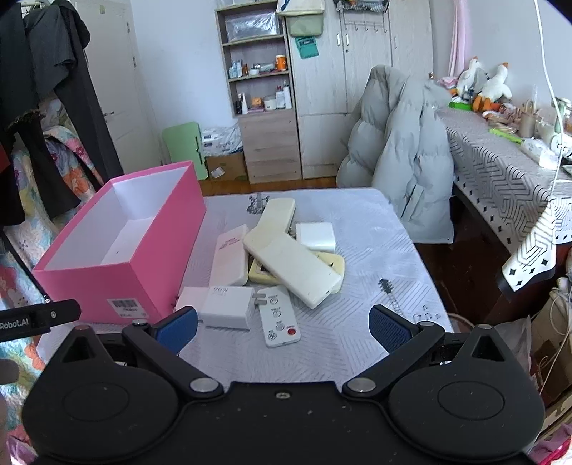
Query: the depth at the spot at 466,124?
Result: 0.777 m
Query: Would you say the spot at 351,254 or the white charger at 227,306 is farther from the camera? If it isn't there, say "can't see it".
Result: the spot at 351,254
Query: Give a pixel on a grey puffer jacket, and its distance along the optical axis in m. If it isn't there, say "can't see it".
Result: 400,157, 0.737 m
